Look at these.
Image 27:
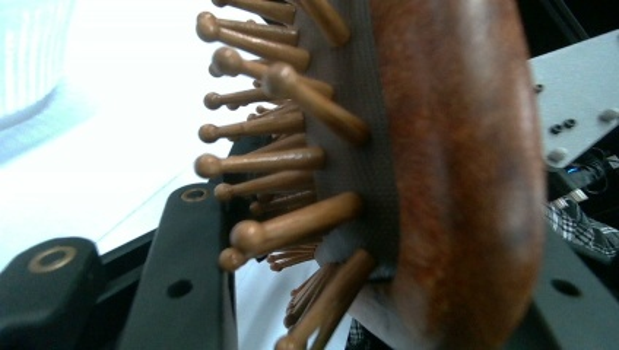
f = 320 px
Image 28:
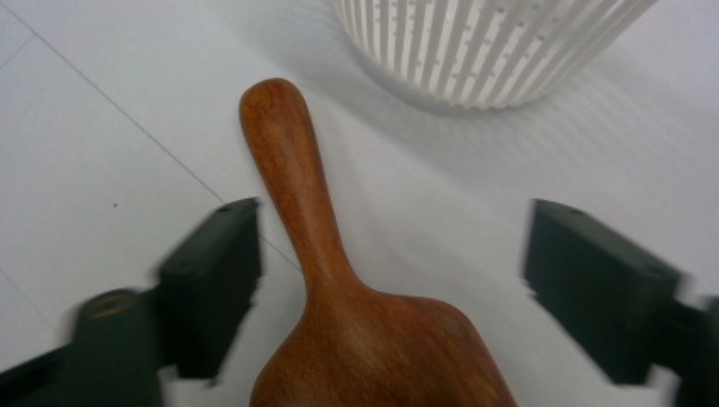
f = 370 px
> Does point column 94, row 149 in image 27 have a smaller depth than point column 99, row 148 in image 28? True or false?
False.
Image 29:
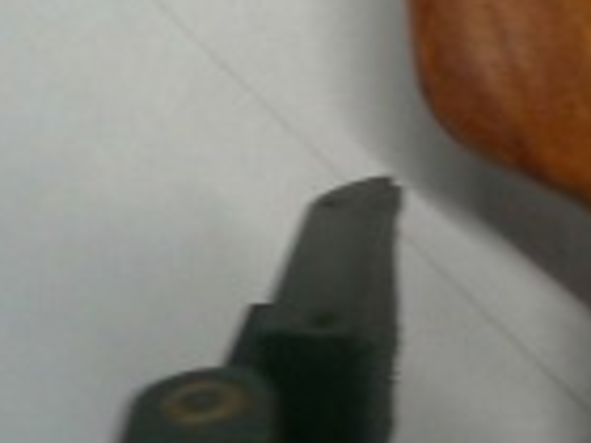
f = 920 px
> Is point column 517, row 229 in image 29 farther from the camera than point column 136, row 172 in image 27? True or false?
False.
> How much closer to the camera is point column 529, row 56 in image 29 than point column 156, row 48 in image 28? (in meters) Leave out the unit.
0.065
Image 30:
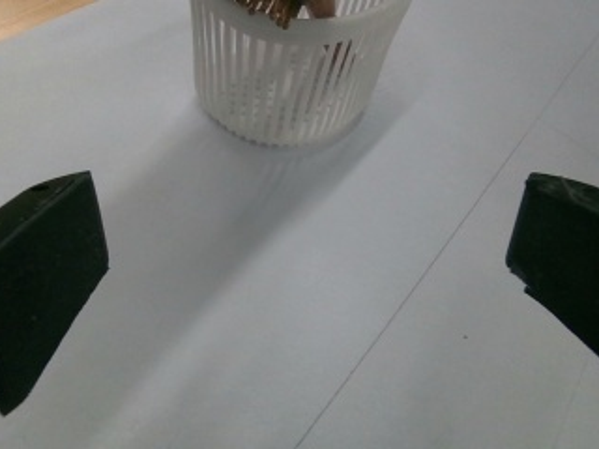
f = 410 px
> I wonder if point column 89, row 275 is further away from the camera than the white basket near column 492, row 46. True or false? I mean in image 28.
True.
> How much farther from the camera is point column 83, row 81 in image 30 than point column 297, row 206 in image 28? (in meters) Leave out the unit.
0.113
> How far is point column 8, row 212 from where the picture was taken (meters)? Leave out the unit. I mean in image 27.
0.176
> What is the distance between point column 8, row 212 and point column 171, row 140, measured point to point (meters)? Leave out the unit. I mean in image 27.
0.117
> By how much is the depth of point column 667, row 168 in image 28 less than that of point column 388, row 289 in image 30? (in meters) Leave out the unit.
0.064
